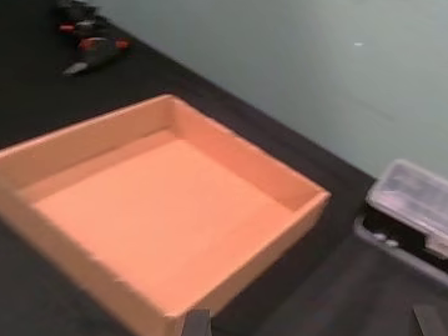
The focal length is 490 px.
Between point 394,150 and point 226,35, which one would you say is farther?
point 226,35

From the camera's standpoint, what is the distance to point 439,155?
0.76 metres

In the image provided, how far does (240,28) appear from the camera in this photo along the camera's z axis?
926mm

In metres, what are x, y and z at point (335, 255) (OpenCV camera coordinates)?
(0.100, 0.078, 0.435)

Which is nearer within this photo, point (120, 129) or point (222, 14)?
point (120, 129)

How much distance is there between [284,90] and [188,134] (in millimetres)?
435

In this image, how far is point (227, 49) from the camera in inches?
37.92

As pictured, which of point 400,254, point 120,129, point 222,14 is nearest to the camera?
point 400,254

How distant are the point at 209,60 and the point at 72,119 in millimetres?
530

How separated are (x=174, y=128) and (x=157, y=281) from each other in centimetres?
20.2

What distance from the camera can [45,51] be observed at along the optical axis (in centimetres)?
62.0

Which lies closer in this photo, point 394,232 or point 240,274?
point 240,274

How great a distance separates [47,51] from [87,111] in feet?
0.46

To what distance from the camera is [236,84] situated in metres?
0.98

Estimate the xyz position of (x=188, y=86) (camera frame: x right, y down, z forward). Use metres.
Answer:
(-0.044, -0.102, 0.624)

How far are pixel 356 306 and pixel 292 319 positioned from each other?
6.0cm

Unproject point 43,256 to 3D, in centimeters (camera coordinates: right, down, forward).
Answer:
(-12.9, 6.4, 36.9)

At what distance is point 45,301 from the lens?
0.34 m

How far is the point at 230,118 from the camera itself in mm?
585

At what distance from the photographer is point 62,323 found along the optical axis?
0.33 meters

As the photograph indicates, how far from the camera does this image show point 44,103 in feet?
1.74

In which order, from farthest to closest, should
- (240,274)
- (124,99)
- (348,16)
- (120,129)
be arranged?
1. (348,16)
2. (124,99)
3. (120,129)
4. (240,274)

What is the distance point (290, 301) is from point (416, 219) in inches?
5.41
